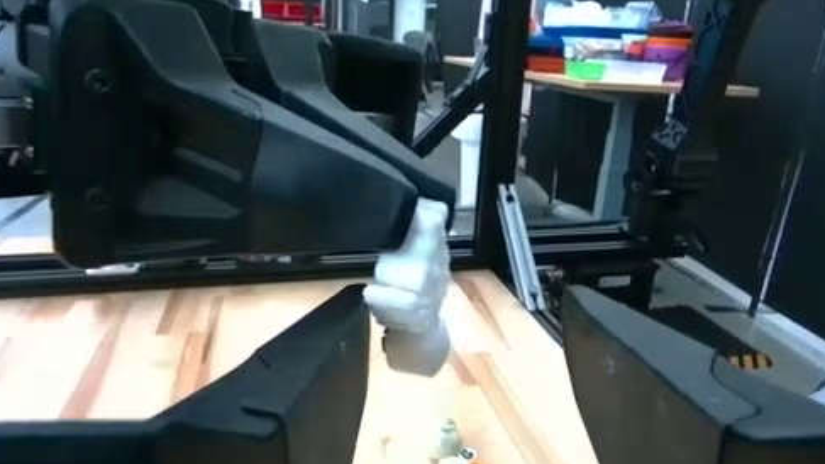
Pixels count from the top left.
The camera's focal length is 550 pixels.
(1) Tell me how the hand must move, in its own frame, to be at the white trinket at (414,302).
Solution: Left: 1.1 cm, up: 0.7 cm, back: 0.9 cm.
